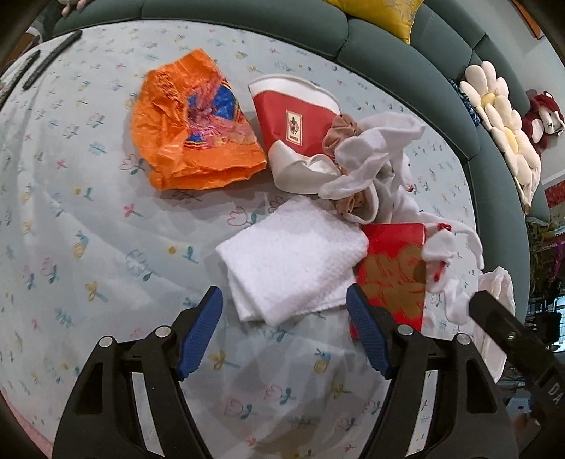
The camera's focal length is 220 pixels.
[request] Nearer to camera: point (408, 94), or point (324, 170)?
[reply] Point (324, 170)
[request] How far into the scene is point (255, 160), counting from the camera?
[reply] 5.3 inches
[request] Which would the camera see as farther away: point (168, 357) or point (370, 66)?
[reply] Point (370, 66)
[request] the depth at point (300, 139)?
[reply] 5.7 inches
[request] I want to know how far point (283, 102) is from the camera.
[reply] 5.5 inches
